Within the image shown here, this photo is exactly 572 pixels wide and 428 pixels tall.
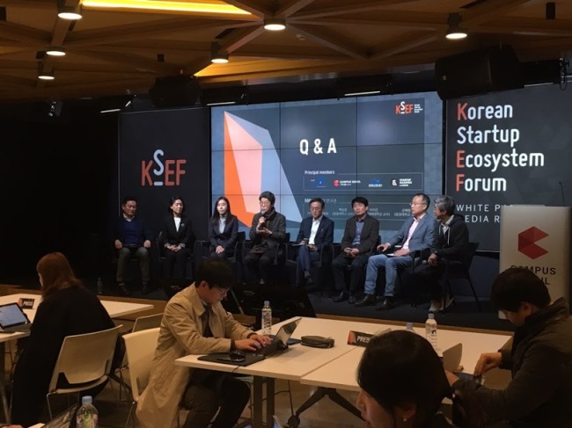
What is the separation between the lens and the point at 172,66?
283 inches

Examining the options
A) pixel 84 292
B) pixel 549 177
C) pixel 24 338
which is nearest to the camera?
pixel 84 292

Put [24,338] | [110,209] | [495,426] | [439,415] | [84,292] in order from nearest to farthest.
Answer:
[439,415] < [495,426] < [84,292] < [24,338] < [110,209]

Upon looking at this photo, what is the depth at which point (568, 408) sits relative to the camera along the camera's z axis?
237 centimetres

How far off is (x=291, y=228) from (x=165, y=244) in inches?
70.3

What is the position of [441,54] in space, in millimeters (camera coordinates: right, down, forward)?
(1485, -1522, 6273)

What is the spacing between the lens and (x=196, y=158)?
10047mm

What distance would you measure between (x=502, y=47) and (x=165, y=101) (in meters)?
3.55

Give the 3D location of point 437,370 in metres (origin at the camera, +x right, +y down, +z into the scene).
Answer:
(0.32, 0.33, 1.39)

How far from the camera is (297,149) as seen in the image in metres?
9.27

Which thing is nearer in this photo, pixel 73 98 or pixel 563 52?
pixel 563 52

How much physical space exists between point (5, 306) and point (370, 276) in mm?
4365

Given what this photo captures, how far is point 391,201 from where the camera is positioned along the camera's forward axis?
28.5 ft

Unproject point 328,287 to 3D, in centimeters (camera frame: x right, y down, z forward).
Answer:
(57, 98, 873)

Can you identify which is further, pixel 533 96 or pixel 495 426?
pixel 533 96

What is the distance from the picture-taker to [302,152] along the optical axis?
30.3ft

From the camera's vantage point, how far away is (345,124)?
29.4 ft

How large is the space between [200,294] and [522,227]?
3.77 m

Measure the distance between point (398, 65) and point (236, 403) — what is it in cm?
418

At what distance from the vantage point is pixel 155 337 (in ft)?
12.1

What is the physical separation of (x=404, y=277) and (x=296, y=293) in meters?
4.38

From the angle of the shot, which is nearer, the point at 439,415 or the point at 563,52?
the point at 439,415

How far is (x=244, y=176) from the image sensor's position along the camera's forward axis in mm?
9633
